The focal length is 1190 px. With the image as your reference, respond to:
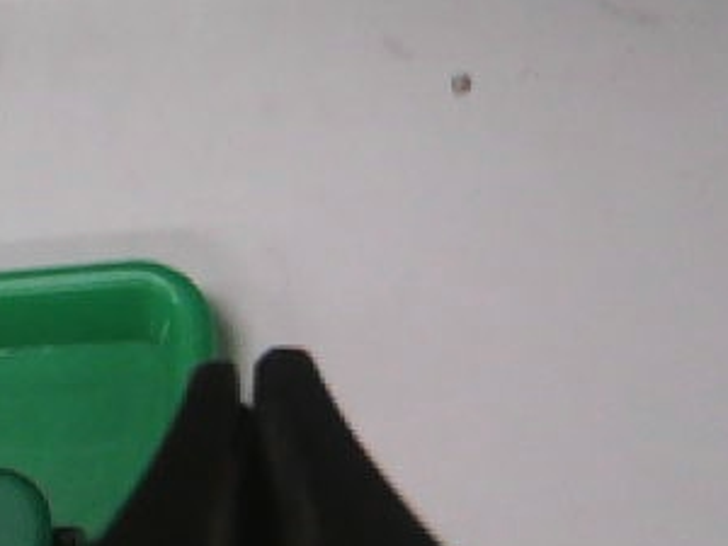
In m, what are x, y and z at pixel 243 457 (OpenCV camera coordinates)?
(-0.009, 0.014, 0.094)

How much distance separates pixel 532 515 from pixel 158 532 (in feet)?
1.12

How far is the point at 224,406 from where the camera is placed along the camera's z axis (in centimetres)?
10.2

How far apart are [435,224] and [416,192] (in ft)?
0.05

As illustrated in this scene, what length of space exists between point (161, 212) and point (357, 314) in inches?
3.47

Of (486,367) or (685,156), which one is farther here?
(685,156)

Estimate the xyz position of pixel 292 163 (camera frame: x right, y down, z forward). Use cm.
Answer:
(-2.8, -4.3, 47.5)

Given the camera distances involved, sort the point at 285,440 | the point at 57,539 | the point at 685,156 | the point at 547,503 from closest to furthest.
the point at 285,440, the point at 57,539, the point at 547,503, the point at 685,156

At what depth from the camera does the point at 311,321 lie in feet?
1.45

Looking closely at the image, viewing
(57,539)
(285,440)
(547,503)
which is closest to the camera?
(285,440)

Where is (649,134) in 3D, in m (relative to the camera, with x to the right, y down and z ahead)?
(0.111, -0.055, 0.478)

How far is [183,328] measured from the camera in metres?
0.42

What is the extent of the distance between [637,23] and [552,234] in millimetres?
109

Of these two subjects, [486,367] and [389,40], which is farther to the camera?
[389,40]

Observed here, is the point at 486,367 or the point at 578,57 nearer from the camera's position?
the point at 486,367

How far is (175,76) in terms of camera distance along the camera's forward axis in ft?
1.63

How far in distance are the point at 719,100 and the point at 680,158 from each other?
0.107 ft

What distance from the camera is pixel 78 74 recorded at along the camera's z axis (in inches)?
19.60

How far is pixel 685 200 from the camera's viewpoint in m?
0.47

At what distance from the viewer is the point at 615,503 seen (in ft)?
1.36

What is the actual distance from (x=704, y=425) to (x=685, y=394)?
0.01m

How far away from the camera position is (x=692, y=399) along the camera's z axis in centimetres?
42.9

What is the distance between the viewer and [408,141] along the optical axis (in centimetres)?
47.9
